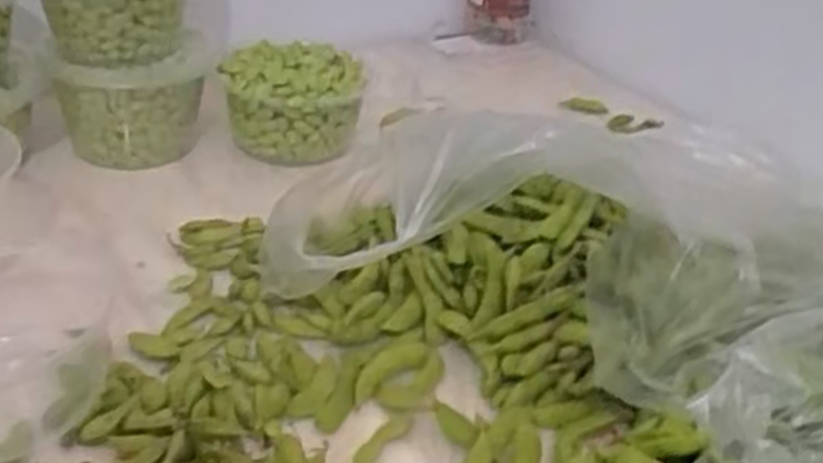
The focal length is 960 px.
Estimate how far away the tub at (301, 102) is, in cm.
68.4
